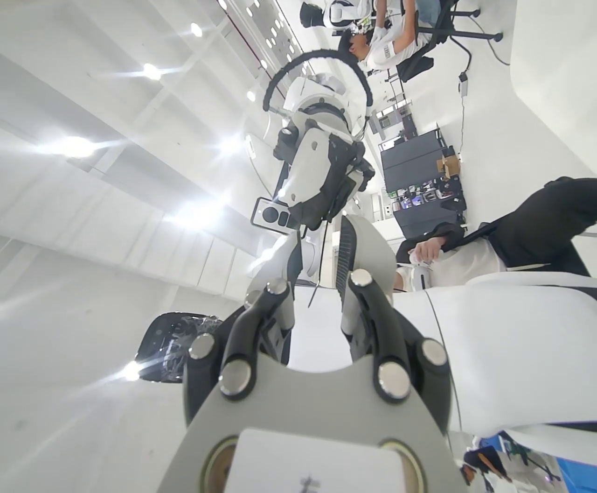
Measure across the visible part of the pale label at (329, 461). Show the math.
Actual span ≈ 3.7 cm
Edge pixels: (232, 461), (402, 461)
Span in pixels = 402 - 232 = 170 px
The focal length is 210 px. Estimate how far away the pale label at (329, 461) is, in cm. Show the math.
Distance = focal length × actual span / span in pixels = 210 × 3.7 / 170 = 4.6 cm
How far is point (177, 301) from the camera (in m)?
4.594
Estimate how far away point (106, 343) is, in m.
3.864
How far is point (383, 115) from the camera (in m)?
5.127
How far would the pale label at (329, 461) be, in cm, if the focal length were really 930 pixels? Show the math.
Distance = focal length × actual span / span in pixels = 930 × 3.7 / 170 = 20.2 cm
